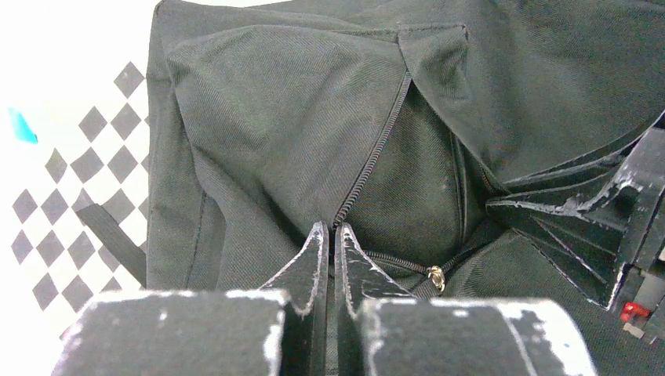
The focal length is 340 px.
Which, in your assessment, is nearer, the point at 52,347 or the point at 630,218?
the point at 630,218

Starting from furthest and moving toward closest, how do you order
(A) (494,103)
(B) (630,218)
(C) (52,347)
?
(C) (52,347) → (A) (494,103) → (B) (630,218)

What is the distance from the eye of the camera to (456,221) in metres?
0.218

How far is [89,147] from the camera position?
0.422 metres

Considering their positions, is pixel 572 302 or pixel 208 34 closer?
pixel 572 302

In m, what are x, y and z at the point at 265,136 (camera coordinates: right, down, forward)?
(-0.046, -0.033, 0.216)

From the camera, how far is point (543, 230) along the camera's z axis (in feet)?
0.590

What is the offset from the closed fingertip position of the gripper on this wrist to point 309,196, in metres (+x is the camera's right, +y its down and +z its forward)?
(-0.016, -0.014, 0.059)

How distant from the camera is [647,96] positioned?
8.66 inches

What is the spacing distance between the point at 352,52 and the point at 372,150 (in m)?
0.063

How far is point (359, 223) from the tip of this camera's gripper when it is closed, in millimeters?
72

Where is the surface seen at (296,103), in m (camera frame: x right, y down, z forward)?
(-0.026, -0.054, 0.214)

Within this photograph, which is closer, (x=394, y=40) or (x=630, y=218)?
(x=630, y=218)

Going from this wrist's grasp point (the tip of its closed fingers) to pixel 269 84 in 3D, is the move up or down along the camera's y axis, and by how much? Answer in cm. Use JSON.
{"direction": "up", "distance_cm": 8.6}

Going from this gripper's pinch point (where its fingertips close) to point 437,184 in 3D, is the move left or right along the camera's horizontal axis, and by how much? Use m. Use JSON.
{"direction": "right", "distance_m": 0.066}

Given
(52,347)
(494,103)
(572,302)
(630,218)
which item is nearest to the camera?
(630,218)

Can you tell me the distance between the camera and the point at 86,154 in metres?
0.422

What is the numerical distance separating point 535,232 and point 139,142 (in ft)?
1.368

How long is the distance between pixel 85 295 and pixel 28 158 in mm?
207

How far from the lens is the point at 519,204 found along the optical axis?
0.184 meters

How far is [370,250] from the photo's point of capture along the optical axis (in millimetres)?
220

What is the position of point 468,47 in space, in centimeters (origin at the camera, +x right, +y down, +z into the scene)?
(9.1, -9.8, 23.4)

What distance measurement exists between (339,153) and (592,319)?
18.2cm

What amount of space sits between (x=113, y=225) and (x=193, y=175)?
0.773 feet

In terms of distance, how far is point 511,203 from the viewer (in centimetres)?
19.1

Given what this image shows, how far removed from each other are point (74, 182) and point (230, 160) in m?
0.329

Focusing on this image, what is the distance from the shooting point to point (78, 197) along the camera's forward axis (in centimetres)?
41.9
